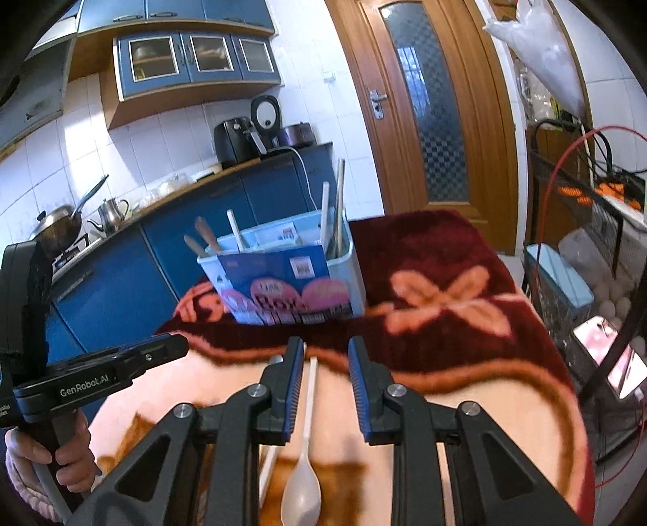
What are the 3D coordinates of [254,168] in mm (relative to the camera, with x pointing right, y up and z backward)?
(-303, 491, -974)

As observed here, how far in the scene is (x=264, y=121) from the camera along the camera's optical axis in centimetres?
133.5

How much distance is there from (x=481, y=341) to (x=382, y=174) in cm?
137.9

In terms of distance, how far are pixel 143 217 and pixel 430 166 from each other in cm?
139.2

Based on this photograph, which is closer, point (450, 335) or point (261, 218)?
point (450, 335)

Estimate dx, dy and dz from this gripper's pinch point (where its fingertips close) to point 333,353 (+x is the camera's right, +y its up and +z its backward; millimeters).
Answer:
(9, -38, -117)

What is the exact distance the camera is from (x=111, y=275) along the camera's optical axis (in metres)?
0.534

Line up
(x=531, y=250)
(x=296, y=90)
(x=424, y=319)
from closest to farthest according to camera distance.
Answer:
(x=424, y=319) → (x=531, y=250) → (x=296, y=90)

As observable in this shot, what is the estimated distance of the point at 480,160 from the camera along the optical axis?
1.039 metres

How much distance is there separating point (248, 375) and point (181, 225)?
2.279 feet

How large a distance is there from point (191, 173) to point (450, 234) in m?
1.370

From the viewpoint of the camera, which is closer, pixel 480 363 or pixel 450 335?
pixel 480 363

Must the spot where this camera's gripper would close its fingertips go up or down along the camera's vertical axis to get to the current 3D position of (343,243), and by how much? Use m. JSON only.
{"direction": "up", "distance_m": 0.078}

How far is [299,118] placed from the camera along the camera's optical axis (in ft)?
4.622

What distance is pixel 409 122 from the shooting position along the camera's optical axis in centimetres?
110.8

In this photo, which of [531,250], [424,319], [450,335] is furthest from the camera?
[531,250]

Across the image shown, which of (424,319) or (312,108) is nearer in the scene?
(424,319)

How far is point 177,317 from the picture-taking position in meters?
0.432

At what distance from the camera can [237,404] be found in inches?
2.71

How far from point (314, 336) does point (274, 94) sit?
1.768 metres

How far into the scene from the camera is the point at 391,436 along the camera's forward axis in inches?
2.63

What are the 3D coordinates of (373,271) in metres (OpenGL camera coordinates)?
(0.072, 0.014, -0.361)

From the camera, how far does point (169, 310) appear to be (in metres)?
0.718

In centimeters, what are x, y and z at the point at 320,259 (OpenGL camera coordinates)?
(-0.3, 2.0, -23.6)

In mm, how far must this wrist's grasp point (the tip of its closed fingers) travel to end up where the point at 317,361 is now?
120

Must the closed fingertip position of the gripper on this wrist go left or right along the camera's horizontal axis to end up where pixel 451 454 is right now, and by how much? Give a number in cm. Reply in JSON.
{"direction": "right", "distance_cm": 4.2}

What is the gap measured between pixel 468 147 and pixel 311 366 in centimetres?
138.9
